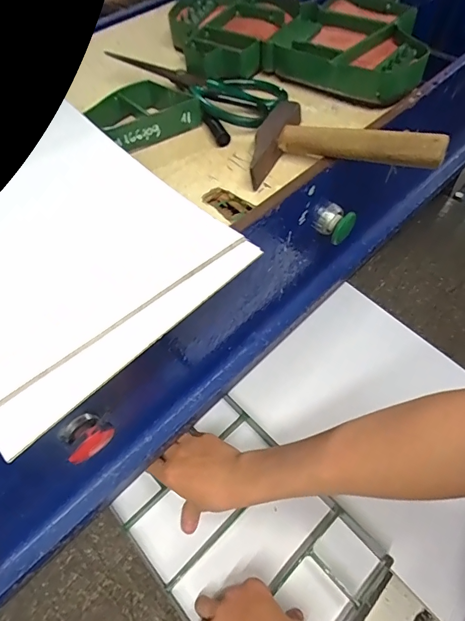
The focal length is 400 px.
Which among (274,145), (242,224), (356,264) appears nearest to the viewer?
(242,224)

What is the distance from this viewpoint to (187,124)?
414 mm

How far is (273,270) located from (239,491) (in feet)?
0.76

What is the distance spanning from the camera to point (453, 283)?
69.6cm

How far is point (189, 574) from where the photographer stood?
451 mm

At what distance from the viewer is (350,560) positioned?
0.47 metres

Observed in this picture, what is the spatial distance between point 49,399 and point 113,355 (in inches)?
1.60

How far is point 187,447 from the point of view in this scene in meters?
0.46

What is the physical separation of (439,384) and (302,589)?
1.120ft

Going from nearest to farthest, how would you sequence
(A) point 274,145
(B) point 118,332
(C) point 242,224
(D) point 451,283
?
(B) point 118,332 → (C) point 242,224 → (A) point 274,145 → (D) point 451,283

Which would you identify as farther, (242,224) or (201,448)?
(201,448)

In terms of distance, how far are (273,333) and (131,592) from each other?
1.135ft

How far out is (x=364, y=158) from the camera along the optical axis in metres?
0.35

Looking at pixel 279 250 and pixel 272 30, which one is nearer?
pixel 279 250

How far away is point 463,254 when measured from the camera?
734mm

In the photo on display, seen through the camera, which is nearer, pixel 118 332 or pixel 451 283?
pixel 118 332

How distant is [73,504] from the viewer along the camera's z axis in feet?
1.30

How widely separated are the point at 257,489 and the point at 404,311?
1.367ft

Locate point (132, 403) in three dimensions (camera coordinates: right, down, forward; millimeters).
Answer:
(-108, 101, 430)

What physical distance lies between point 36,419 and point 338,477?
0.26 meters

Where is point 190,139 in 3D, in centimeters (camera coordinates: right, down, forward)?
(-4.3, -17.8, 41.5)

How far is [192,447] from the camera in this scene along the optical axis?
457mm

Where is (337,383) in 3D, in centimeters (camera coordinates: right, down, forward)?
(16.8, 11.7, 63.6)
